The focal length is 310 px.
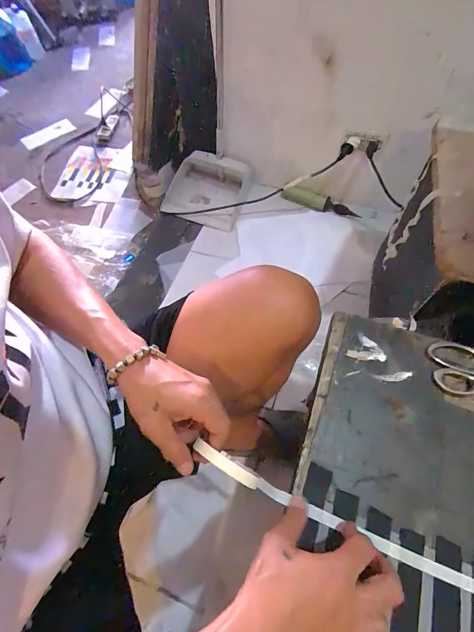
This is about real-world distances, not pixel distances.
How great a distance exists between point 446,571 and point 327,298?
2.294 ft

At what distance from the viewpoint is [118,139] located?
138.0 centimetres

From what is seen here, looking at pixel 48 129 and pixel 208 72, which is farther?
pixel 48 129

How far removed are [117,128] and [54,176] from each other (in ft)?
1.26

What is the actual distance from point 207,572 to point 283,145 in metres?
1.18

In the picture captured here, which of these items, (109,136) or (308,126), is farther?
(109,136)

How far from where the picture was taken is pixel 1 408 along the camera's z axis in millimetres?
220

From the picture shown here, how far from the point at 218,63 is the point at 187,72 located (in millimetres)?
142

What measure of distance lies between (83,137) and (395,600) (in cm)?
173.1

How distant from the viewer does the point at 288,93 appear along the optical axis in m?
0.83

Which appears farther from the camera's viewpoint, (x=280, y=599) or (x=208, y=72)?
(x=208, y=72)

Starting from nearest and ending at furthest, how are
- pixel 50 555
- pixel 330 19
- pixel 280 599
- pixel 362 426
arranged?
pixel 280 599 → pixel 50 555 → pixel 362 426 → pixel 330 19

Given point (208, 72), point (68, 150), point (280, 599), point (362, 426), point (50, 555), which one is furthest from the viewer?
point (68, 150)

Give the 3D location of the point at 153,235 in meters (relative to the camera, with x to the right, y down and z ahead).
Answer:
(-0.293, -0.281, 1.101)

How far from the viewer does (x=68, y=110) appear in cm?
153.7

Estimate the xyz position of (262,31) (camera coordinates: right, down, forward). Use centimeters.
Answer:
(5.7, -63.7, 70.4)

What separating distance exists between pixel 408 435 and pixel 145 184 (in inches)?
46.25

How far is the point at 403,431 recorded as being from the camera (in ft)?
1.22

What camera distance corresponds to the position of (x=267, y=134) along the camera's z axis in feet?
3.49

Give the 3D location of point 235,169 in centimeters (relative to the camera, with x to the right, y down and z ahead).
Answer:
(-0.6, -46.9, 101.0)

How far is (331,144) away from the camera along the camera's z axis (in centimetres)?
94.8

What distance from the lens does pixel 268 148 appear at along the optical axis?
1126 millimetres

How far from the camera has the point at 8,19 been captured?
157.9 cm
